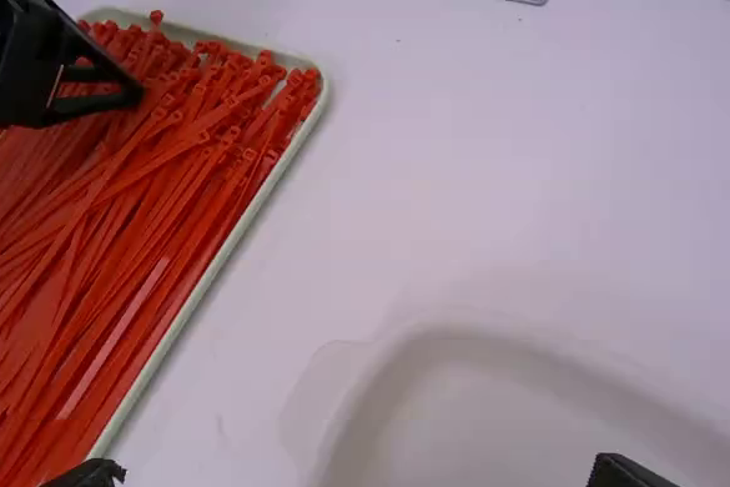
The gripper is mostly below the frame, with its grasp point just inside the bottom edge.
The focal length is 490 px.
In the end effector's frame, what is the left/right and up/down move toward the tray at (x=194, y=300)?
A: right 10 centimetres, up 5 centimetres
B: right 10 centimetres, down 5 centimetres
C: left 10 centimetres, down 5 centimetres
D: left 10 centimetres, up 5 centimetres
C

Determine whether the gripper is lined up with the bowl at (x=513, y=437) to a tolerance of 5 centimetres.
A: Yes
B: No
B

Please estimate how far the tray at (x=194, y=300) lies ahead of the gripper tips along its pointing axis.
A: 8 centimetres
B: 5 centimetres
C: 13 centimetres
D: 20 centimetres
D

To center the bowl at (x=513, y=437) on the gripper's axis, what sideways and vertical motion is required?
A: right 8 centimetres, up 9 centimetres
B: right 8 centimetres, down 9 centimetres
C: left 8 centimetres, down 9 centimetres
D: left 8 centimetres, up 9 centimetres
B

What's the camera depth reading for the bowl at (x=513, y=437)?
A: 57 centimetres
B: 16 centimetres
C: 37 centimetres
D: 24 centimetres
D

